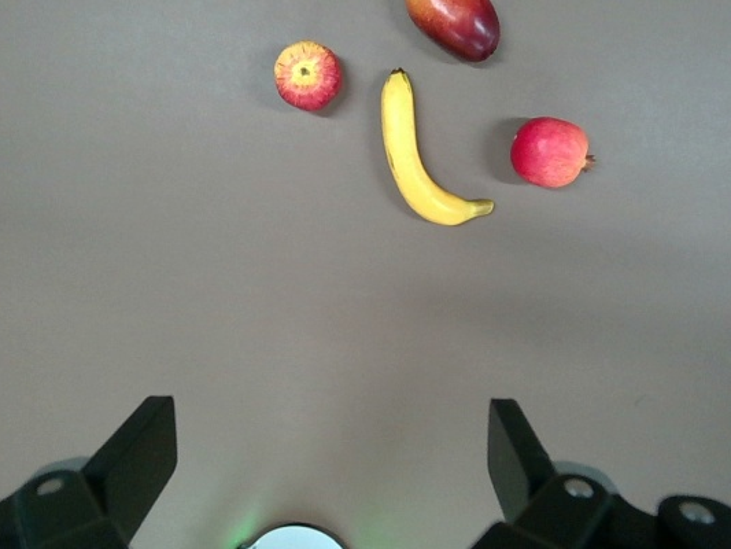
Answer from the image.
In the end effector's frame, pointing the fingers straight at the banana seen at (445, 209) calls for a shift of 9.9 cm right and 4.2 cm up.
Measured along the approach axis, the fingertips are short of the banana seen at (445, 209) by 43.7 cm.
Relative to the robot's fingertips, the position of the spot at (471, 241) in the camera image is higher.
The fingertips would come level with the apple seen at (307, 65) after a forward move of 40.1 cm.
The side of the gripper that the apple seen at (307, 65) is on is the left.
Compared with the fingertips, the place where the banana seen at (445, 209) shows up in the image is higher.
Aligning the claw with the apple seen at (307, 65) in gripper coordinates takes 4.9 cm left and 19.3 cm up.
